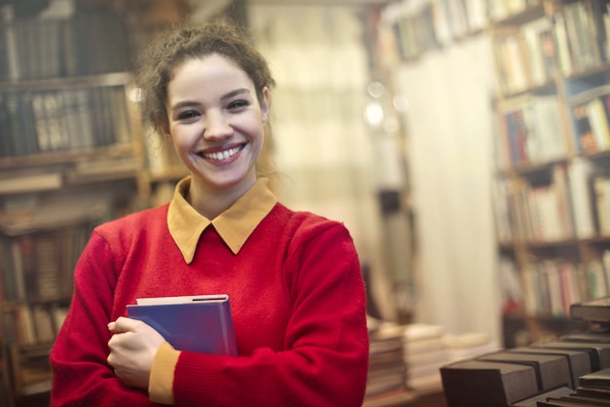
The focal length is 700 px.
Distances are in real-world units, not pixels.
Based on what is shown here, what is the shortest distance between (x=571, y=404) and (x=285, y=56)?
10.1 feet

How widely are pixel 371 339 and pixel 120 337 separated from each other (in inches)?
47.9

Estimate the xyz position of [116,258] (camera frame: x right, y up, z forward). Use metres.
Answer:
(-0.34, -0.10, 1.26)

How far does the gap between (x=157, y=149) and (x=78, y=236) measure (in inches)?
57.7

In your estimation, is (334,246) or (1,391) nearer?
(334,246)

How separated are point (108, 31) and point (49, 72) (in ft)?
1.12

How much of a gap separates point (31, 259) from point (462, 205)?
2.11 m

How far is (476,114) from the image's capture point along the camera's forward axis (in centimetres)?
355

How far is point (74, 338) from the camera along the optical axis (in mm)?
1197

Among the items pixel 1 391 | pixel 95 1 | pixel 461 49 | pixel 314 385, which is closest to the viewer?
pixel 314 385

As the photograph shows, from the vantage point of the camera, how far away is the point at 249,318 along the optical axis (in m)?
1.15

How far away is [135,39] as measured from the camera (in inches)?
124

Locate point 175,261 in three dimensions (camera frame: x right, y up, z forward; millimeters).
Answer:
(-227, -101, 1240)

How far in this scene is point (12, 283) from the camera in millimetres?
2758

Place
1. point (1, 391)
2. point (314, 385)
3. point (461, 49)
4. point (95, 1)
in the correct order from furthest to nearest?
point (461, 49)
point (95, 1)
point (1, 391)
point (314, 385)

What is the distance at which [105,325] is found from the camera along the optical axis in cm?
122

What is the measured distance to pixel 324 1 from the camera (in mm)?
4164

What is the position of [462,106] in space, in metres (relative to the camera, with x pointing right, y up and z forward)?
(0.81, 0.50, 3.63)

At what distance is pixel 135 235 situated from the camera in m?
1.28

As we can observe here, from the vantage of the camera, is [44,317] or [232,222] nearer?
[232,222]

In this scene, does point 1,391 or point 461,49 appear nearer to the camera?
point 1,391

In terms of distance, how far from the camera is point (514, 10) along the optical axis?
323 cm

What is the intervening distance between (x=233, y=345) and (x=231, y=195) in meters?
0.29
